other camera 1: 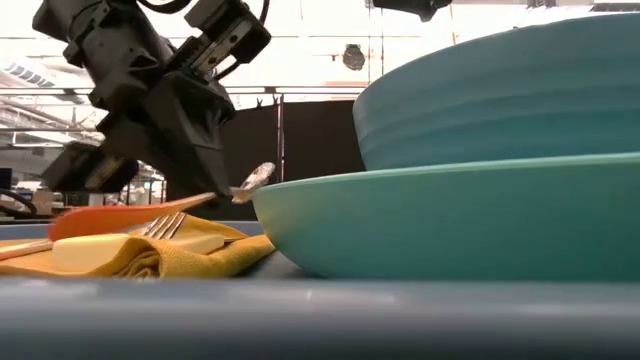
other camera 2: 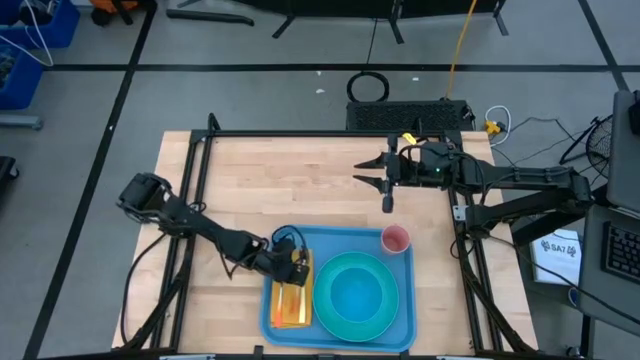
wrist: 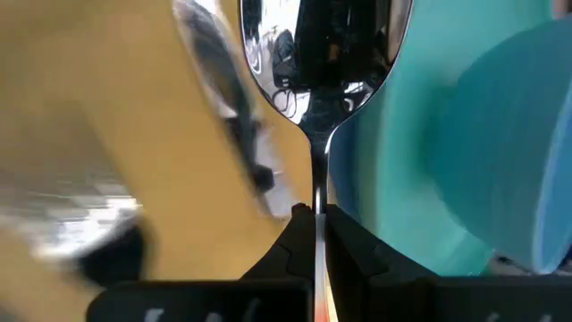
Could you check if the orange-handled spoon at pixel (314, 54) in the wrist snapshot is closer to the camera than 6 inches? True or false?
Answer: True
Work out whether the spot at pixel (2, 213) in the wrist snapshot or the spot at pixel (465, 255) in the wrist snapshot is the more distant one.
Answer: The spot at pixel (465, 255) in the wrist snapshot
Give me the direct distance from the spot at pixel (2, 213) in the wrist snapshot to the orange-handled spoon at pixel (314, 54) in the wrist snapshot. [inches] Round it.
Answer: 4 inches
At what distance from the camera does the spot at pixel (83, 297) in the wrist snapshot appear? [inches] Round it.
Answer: 3 inches
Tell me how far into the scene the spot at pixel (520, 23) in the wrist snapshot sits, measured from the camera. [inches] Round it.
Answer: 9 inches
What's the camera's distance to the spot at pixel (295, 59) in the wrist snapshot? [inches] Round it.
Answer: 3 inches
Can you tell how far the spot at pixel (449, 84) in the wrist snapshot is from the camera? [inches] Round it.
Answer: 7 inches
